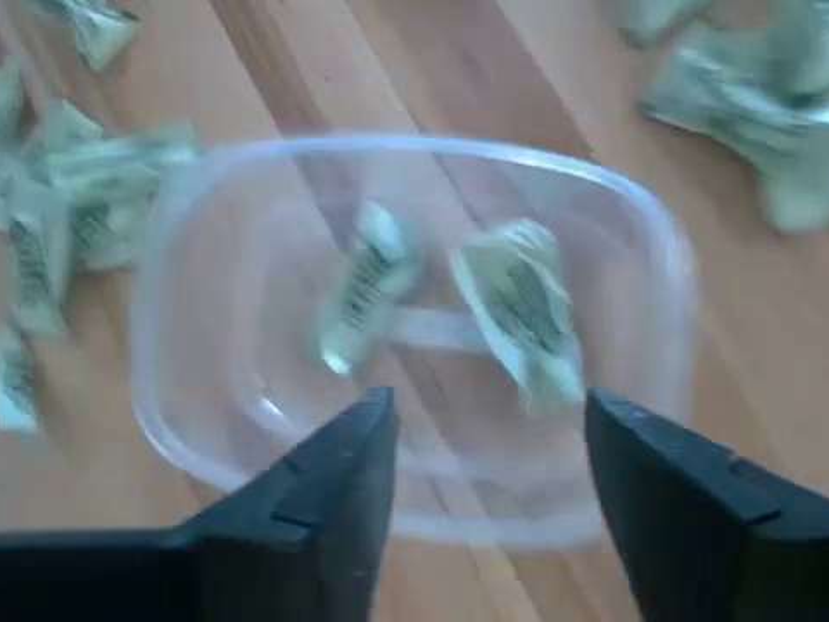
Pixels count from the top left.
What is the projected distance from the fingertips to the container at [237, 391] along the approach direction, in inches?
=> 3.3 inches
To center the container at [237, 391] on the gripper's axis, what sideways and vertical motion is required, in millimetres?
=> 86 millimetres to the left, 43 millimetres down
